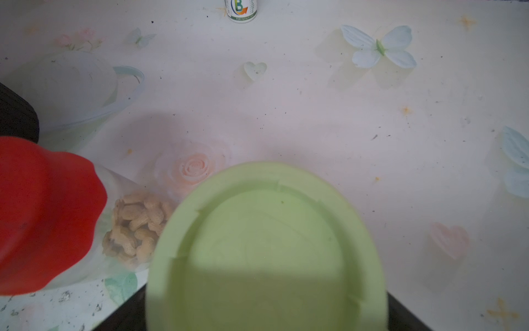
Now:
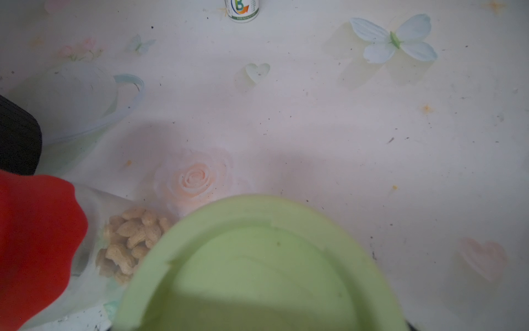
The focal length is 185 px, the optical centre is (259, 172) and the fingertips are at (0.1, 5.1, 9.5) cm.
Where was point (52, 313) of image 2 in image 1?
[71, 277]
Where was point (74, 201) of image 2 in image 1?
[95, 175]
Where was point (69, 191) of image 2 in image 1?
[87, 166]
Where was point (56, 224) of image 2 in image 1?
[81, 193]
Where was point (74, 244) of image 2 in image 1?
[95, 212]
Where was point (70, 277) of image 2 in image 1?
[92, 241]
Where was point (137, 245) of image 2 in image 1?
[140, 228]
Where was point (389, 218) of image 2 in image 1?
[372, 206]
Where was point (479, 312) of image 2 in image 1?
[444, 286]
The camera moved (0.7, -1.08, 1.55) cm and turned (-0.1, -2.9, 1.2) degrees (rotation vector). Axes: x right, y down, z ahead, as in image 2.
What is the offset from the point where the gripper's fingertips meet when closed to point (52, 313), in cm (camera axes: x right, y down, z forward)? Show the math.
Match in image 1: (71, 277)
Lens distortion: small
Corrected for the turn = (71, 277) rotated by (0.1, 2.9, -1.2) degrees = (91, 275)
Shift in x = 91 − 52 = 39 px
Pixels from centre = 91 − 259 = -168 px
Depth = (focal length × move right − pixels from centre × move ahead) / shift = (185 × 0.7 − (-168) × 1.55) / 39 = (129.5 − (-260.4)) / 39 = 389.9 / 39 = 10.0 cm
Right of the camera ≈ -11.2 cm
Down from the camera ≈ 7.1 cm
From the fingertips = (right, down, depth) − fingertips = (-11.2, 7.1, 10.0) − (0.1, 5.1, 9.5) = (-11.3, 2.0, 0.5) cm
Would closing now pinch that exact spot? no
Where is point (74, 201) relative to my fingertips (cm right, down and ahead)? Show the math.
Match in image 1: (95, 175)
Lens distortion: small
Corrected for the turn = (95, 175) rotated by (0.1, 2.9, -1.2) degrees = (111, 178)
Shift in x = 111 − 74 = 37 px
Pixels from centre = 111 − 259 = -148 px
Depth = (focal length × move right − pixels from centre × move ahead) / shift = (185 × 0.7 − (-148) × 1.55) / 37 = (129.5 − (-229.4)) / 37 = 358.9 / 37 = 9.7 cm
Right of the camera = (x − centre x) × depth / focal length = (74 − 259) × 9.7 / 185 = -9.7 cm
Down from the camera = (y − centre y) × depth / focal length = (201 − 172) × 9.7 / 185 = 1.5 cm
From the fingertips = (right, down, depth) − fingertips = (-9.7, 1.5, 9.7) − (0.1, 5.1, 9.5) = (-9.8, -3.6, 0.2) cm
Would closing now pinch that exact spot? no
